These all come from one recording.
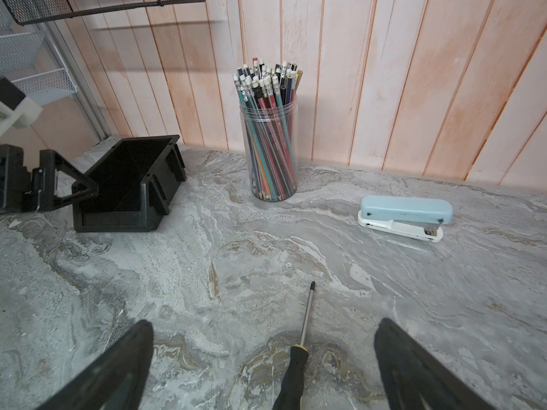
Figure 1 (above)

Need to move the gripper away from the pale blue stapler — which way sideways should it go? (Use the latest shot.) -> left
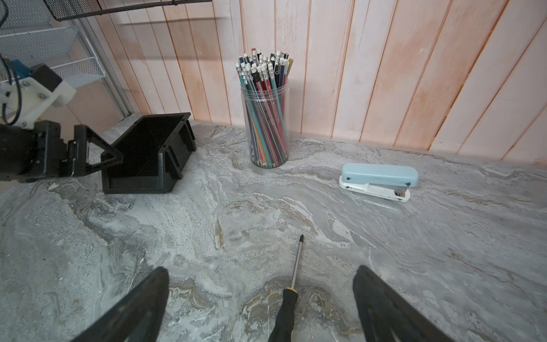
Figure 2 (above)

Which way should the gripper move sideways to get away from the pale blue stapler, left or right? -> left
